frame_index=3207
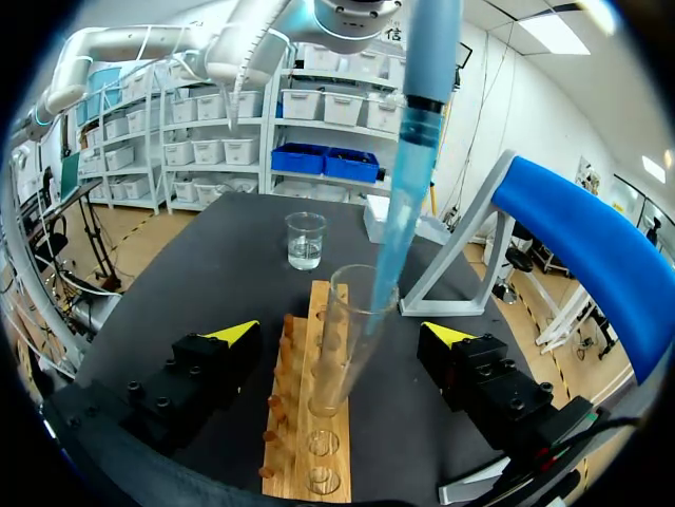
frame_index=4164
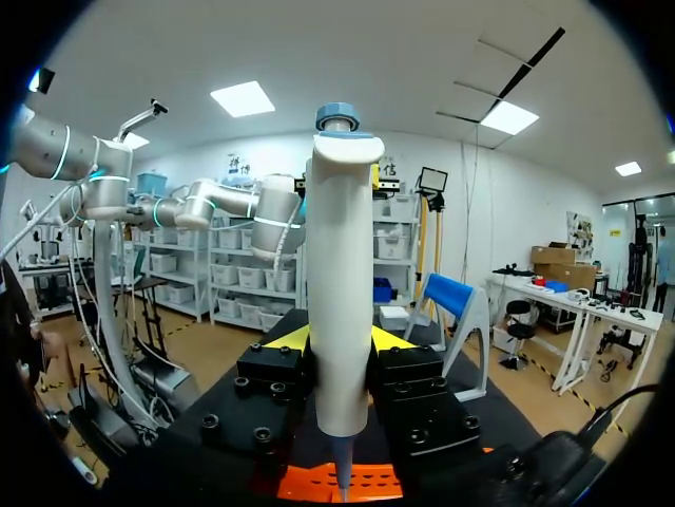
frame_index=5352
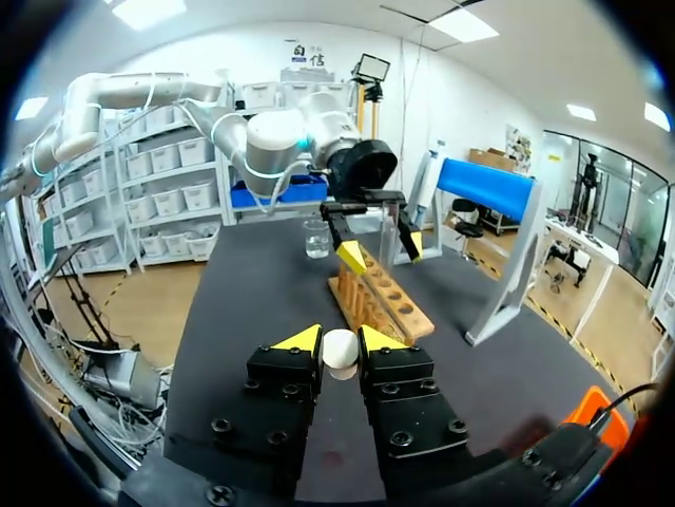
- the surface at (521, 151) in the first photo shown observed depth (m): 1.9
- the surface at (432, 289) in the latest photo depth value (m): 0.4
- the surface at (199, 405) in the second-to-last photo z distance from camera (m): 0.3
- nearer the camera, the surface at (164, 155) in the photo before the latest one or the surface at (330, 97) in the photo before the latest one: surface at (330, 97) in the photo before the latest one
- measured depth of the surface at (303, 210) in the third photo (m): 2.3
